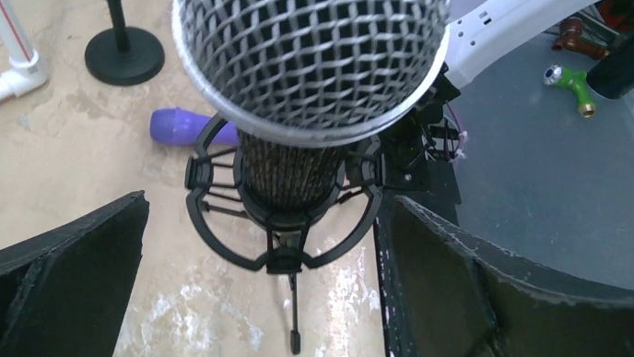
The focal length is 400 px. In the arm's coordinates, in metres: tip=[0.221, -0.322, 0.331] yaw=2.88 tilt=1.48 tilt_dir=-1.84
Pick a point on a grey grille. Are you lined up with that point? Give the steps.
Grey grille: pixel (309, 11)
Spot straight below the gripper: (268, 204)
Gap right in the picture ≈ -0.001 m
Gap up in the picture ≈ -0.011 m (as if seen from straight overhead; perspective puts the point's pixel above the landing spot)
Picture right, in the arm's axes = (cos(yaw), sin(yaw)) = (cos(2.88), sin(2.88)) = (-0.966, 0.259)
Picture up, in the arm's axes = (-sin(yaw), cos(yaw)) = (-0.259, -0.966)
Move = gap right × picture right + gap up × picture up = -0.001 × (-0.966, 0.259) + (-0.011) × (-0.259, -0.966) = (0.004, 0.010) m
New position = tip + move = (0.221, -0.322) + (0.004, 0.010) = (0.225, -0.312) m
Length of the move = √(0.004² + 0.010²) = 0.011 m
Lined up (within 0.02 m)? 0.011 < 0.02, so yes
